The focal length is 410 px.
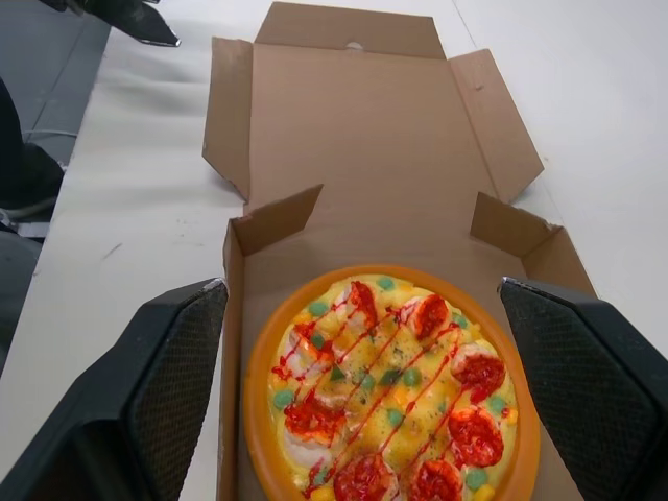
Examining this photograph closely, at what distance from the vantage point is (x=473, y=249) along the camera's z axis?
0.308 m

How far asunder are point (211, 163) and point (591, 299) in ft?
0.857

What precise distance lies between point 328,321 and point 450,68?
32.3 centimetres

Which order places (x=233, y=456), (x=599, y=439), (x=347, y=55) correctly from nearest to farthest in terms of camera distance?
(x=599, y=439)
(x=233, y=456)
(x=347, y=55)

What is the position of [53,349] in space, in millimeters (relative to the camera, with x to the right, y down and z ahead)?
(-162, 55, 233)

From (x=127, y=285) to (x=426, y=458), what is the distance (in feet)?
0.667

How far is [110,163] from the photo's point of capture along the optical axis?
307mm

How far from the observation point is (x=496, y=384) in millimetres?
230

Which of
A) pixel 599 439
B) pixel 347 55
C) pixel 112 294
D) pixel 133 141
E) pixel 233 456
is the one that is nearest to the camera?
pixel 599 439

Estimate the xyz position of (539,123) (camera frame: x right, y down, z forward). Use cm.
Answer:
(19.9, -12.6, 39.8)

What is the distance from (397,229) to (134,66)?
276 mm

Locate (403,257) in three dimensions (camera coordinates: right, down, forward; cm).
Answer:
(4.9, 0.3, 29.7)

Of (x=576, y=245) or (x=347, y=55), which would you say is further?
(x=347, y=55)

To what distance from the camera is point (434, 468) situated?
0.207m

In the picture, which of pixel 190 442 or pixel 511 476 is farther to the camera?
pixel 511 476

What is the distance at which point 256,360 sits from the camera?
229mm

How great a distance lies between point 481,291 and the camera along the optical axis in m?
0.289

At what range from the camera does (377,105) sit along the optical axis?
37.9cm

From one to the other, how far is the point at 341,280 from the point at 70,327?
0.165 m

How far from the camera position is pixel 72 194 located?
0.945 ft

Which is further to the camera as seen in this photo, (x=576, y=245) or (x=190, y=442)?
(x=576, y=245)

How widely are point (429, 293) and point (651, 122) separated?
1.181 feet

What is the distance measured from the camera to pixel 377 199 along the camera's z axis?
1.053ft
